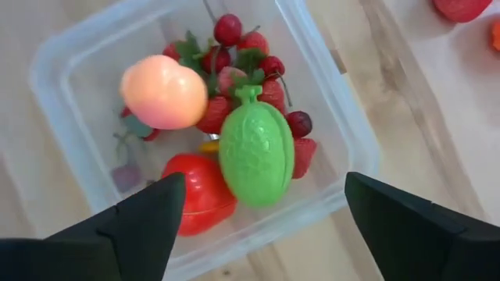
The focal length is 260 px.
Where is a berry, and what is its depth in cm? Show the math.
Pixel: (299, 121)
Opposite edges: (295, 111), (305, 136)
Apparent span = √((305 − 295)² + (136 − 111)²) = 27 px
True span ≈ 2.1 cm
Depth = focal length × true span / apparent span = 260 × 2.1 / 27 = 20.2 cm
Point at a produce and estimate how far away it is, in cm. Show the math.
Pixel: (211, 201)
Opposite edges: (190, 154), (210, 228)
Apparent span = √((210 − 190)² + (228 − 154)²) = 77 px
True span ≈ 5.4 cm
Depth = focal length × true span / apparent span = 260 × 5.4 / 77 = 18.2 cm
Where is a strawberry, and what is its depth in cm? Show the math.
Pixel: (305, 144)
Opposite edges: (304, 174), (305, 138)
Apparent span = √((305 − 304)² + (174 − 138)²) = 36 px
True span ≈ 2.9 cm
Depth = focal length × true span / apparent span = 260 × 2.9 / 36 = 20.9 cm
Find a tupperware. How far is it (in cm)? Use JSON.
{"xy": [83, 58], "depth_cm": 22.4}
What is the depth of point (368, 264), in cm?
21.8
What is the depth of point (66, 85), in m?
0.225
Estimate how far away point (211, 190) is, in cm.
17.4
